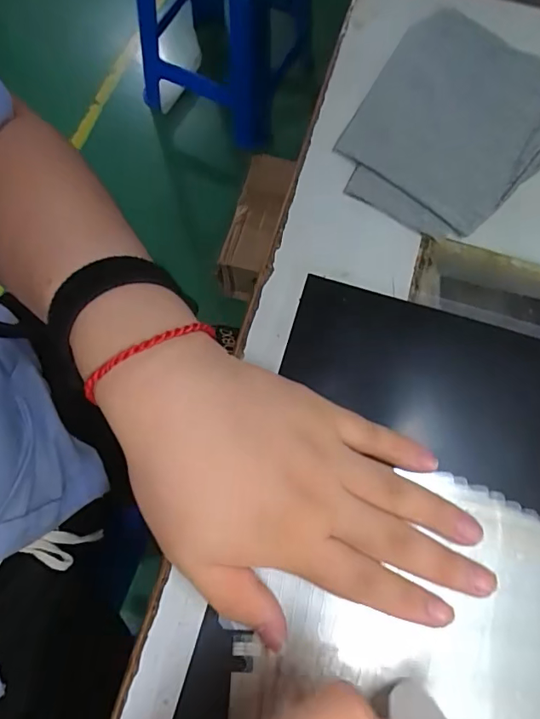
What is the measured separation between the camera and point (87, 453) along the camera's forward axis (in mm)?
440

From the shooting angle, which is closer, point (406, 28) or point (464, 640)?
point (464, 640)

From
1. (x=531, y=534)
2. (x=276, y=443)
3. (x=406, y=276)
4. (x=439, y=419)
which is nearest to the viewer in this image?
(x=276, y=443)

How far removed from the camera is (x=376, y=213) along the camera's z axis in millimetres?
284

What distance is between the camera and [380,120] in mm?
296

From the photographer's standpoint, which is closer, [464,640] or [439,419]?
[464,640]

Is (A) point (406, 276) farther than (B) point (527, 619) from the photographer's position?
Yes

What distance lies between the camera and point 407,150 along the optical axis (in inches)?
11.09

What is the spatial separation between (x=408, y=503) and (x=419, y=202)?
169 millimetres

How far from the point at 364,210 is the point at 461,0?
17.9cm

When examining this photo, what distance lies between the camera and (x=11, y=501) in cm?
37.2

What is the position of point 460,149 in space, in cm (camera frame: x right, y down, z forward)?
(11.4, -12.6, 28.5)

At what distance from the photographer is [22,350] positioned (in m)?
0.438

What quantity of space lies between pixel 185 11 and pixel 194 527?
1.290 metres

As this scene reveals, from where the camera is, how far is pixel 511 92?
302mm

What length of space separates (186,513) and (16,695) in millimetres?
457

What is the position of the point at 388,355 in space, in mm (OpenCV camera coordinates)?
(72, -3, 292)

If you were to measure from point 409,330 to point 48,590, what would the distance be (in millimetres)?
486

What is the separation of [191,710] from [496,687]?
5.34 inches

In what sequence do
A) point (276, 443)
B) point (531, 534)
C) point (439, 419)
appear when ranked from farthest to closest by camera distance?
1. point (439, 419)
2. point (531, 534)
3. point (276, 443)

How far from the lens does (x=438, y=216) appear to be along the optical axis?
0.282 m

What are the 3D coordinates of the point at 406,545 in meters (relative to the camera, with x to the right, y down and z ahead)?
(0.061, 0.082, 0.218)

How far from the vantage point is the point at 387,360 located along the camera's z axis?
29.5 centimetres
